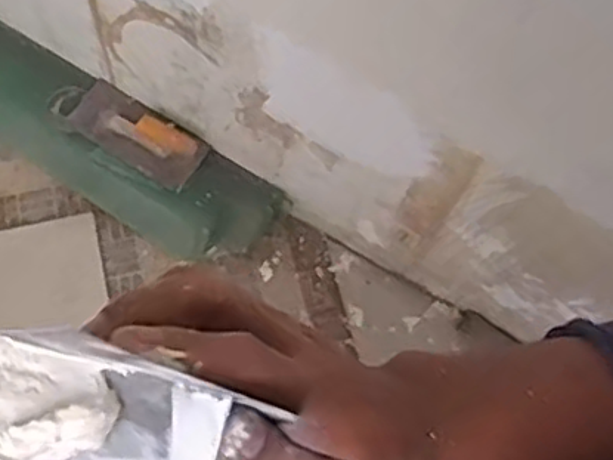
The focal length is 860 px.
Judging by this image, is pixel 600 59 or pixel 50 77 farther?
pixel 50 77

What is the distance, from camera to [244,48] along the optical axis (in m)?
1.16

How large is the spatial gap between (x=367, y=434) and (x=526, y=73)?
2.224 ft

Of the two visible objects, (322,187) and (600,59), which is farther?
(322,187)

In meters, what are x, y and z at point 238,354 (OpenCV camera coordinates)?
(-0.021, 0.038, 0.263)

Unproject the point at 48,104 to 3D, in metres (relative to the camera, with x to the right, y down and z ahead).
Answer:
(-0.475, -0.230, 1.524)

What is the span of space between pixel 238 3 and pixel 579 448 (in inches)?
32.30

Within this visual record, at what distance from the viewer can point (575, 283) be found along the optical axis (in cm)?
123.1

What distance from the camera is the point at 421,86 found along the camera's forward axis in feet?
3.36

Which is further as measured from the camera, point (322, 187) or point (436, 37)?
point (322, 187)

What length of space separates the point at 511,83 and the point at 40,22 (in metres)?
0.91

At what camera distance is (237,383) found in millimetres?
256

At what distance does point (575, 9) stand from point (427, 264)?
70.6cm

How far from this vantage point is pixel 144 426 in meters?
0.27

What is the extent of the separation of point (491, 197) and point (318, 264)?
47.4 cm

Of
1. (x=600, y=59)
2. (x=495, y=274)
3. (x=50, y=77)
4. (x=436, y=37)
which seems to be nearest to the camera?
(x=600, y=59)

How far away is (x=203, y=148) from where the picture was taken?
1495 mm

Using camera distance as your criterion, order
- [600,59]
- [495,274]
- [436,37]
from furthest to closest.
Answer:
[495,274] > [436,37] > [600,59]

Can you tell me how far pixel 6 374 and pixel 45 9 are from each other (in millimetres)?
1290

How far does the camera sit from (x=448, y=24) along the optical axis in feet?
2.97

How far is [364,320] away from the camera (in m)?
1.53

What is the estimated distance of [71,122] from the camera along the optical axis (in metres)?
1.48

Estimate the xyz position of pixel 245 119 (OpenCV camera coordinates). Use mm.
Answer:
(-96, -173, 1322)
